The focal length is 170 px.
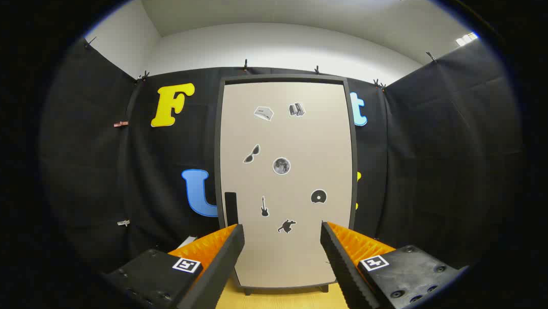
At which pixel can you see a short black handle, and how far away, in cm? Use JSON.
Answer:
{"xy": [231, 208], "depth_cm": 40.2}

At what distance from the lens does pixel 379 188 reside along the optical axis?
1.015 metres

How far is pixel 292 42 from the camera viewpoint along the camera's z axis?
1.229 m

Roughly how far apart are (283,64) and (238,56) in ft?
1.272

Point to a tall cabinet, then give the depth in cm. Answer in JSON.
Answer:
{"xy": [286, 184], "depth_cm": 41.1}

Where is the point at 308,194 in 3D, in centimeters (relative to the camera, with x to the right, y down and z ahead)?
(8.6, 11.5, 40.7)

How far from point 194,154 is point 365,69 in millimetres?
1739

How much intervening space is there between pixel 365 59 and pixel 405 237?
1.915 m

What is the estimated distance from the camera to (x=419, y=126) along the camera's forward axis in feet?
2.451

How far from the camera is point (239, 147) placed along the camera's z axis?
42.2 cm

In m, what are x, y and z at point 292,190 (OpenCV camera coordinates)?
(0.046, 0.105, 0.409)

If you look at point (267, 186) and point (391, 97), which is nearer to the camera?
point (267, 186)

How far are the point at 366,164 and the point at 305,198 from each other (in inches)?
32.91

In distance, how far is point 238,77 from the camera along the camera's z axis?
449 mm

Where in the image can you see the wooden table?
[278,308]

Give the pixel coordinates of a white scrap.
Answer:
(186, 241)

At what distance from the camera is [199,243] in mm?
105

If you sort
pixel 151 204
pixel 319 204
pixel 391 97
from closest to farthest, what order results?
pixel 319 204 → pixel 151 204 → pixel 391 97

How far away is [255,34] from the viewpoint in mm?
1183

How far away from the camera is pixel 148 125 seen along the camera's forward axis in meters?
0.838

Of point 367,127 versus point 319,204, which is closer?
point 319,204
